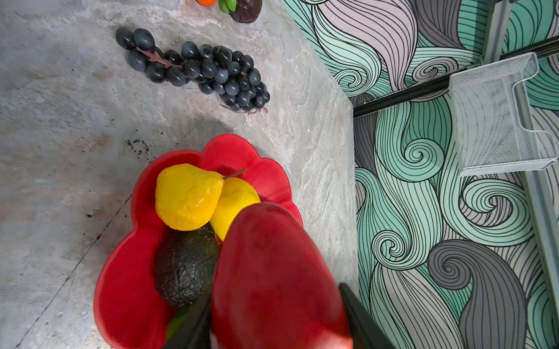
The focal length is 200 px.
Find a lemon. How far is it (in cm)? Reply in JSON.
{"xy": [239, 195], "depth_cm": 21.2}
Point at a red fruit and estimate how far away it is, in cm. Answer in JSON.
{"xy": [276, 298], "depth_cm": 6.9}
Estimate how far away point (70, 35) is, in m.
0.175
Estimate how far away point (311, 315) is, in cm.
6.8
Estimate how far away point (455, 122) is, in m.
0.543
